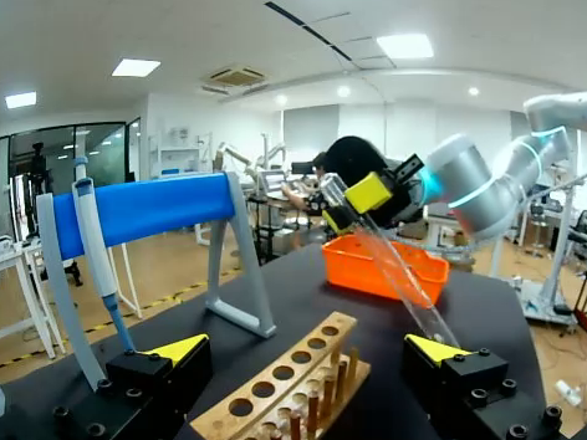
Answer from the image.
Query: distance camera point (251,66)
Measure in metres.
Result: 3.488
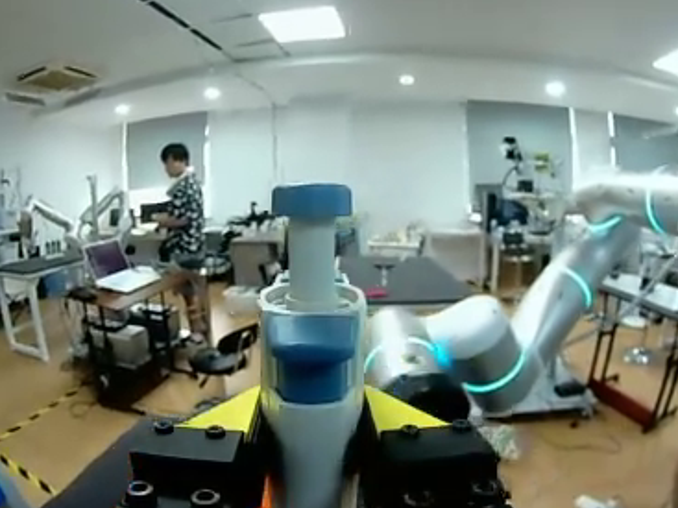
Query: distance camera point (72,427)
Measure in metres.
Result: 1.689
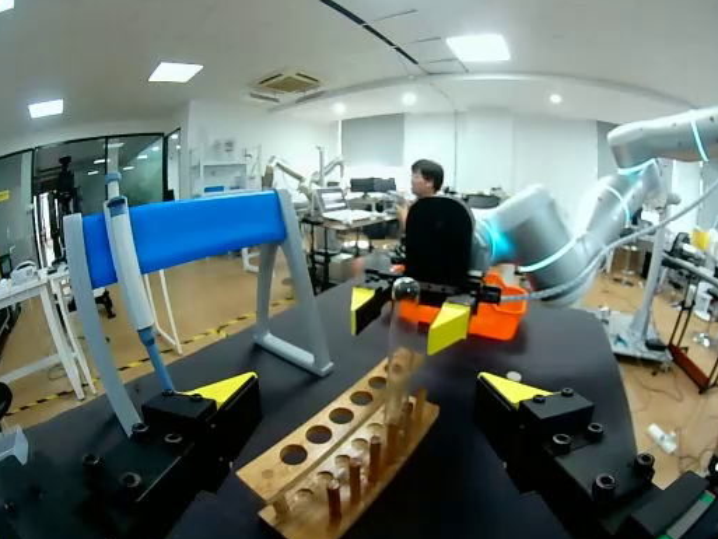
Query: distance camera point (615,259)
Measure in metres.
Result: 3.378
